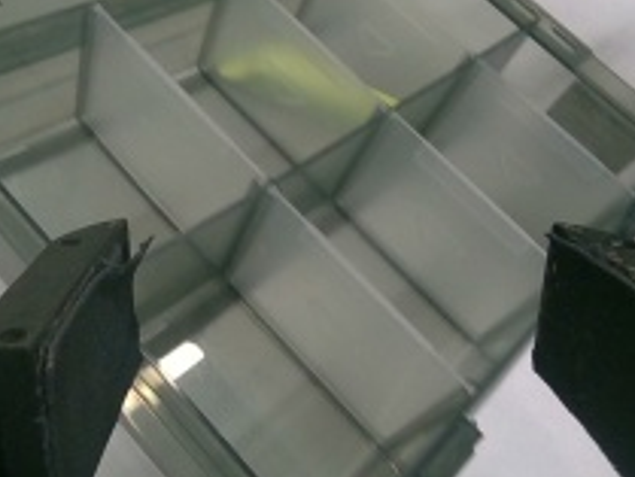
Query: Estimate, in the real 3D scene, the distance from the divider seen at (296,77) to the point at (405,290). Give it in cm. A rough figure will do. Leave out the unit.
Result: 7
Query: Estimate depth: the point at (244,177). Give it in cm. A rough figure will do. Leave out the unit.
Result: 15
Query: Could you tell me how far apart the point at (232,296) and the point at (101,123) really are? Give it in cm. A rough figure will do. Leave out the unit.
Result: 6
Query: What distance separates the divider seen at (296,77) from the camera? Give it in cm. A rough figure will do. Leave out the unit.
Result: 19
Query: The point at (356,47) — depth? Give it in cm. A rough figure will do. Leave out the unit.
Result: 23
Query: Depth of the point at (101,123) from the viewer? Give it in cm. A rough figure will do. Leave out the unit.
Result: 18
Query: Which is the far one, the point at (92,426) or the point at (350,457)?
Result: point at (350,457)
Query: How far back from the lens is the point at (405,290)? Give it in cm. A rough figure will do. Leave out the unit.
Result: 20
